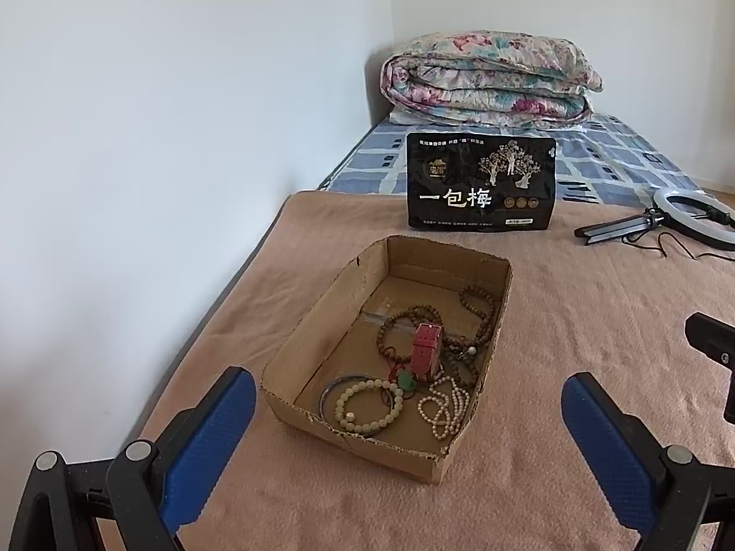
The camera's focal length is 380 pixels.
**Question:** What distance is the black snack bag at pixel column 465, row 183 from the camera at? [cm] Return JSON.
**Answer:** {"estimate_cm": 55.6}

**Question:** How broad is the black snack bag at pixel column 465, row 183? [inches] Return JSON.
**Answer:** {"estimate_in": 5.9}

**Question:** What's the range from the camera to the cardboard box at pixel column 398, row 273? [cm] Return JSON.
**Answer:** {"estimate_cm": 48.7}

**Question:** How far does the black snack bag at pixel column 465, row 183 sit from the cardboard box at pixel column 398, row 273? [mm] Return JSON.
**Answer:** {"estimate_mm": 183}

